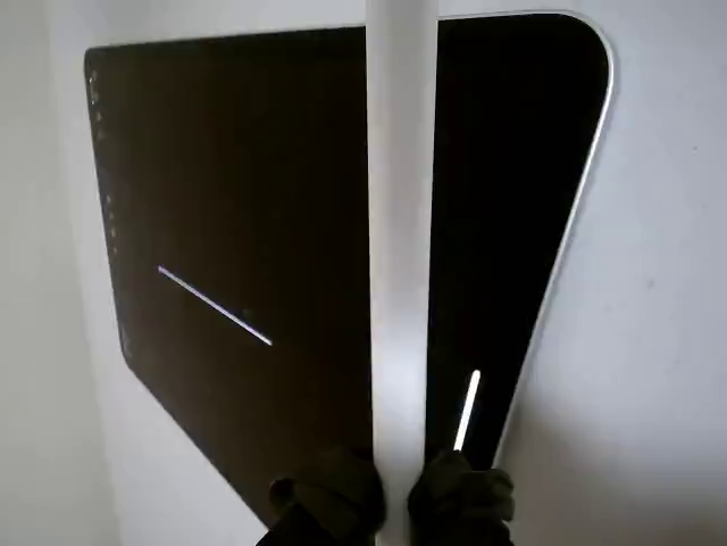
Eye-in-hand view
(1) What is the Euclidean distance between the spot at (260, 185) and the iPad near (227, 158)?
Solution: 0.8 inches.
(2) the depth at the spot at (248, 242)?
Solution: 5.7 inches.
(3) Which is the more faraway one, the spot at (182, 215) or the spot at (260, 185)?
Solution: The spot at (182, 215).
